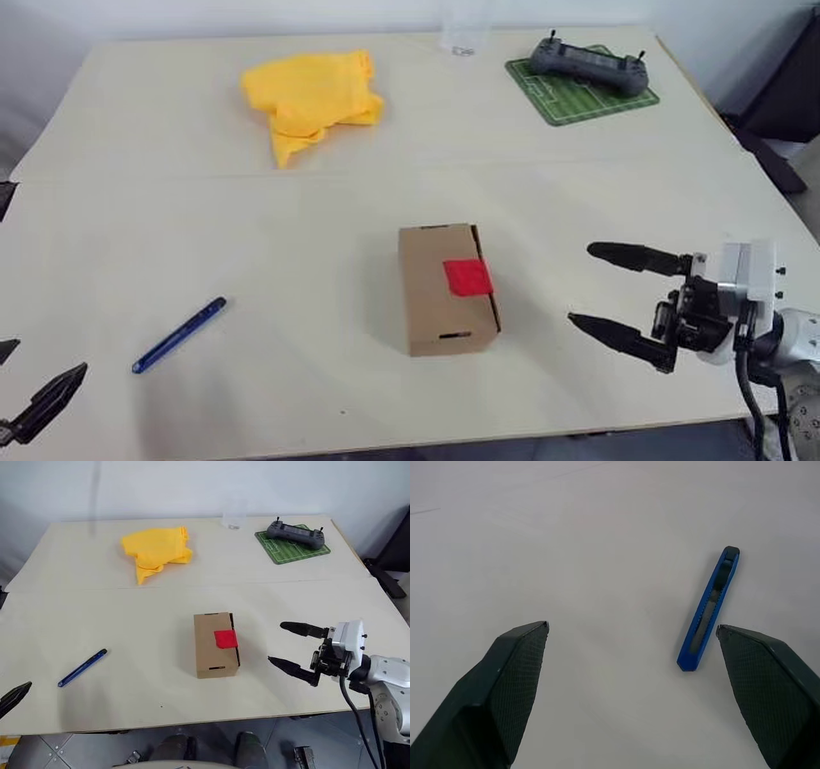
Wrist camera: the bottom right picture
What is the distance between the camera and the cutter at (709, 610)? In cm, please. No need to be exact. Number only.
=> 20
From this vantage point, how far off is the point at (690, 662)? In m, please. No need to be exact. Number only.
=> 0.18
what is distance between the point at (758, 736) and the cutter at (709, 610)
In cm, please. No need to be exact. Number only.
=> 14
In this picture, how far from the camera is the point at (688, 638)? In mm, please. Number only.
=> 191
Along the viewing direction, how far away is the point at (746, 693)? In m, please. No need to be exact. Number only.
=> 0.08
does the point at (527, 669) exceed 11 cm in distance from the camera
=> No
